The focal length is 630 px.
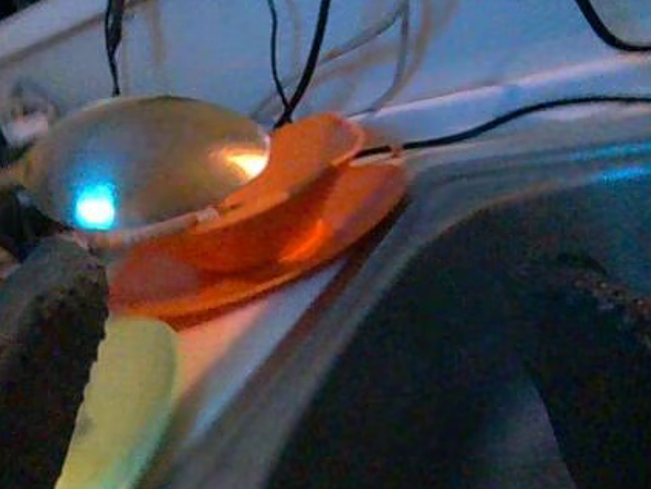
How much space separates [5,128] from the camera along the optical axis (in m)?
0.66

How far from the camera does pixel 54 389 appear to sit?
0.244 feet

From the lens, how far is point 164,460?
255 millimetres

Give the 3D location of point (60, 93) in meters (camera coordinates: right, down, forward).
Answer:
(-0.317, -0.181, 0.708)

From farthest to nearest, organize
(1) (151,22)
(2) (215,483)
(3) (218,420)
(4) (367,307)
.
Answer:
(1) (151,22)
(4) (367,307)
(3) (218,420)
(2) (215,483)

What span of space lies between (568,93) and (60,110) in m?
0.57

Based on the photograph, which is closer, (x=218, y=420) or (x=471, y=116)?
(x=218, y=420)

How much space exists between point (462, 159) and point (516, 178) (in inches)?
2.25

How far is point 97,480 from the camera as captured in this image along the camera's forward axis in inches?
9.31

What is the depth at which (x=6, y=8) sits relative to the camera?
730mm

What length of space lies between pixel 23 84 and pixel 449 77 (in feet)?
1.76

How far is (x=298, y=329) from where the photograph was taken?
0.33 m

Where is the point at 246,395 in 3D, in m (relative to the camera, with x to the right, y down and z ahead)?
(-0.037, 0.069, 0.284)

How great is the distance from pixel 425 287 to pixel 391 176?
87mm

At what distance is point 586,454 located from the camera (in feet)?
0.28

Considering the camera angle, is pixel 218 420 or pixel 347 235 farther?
pixel 347 235

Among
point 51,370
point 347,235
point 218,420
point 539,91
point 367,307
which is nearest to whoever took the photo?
point 51,370

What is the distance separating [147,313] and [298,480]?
16.7 centimetres

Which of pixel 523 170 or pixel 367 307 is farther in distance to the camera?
pixel 523 170

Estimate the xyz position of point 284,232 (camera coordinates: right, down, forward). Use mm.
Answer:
(-26, -8, 376)

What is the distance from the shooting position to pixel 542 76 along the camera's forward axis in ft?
1.52

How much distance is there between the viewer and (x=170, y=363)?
0.30 m

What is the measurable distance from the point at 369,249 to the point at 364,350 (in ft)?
0.29
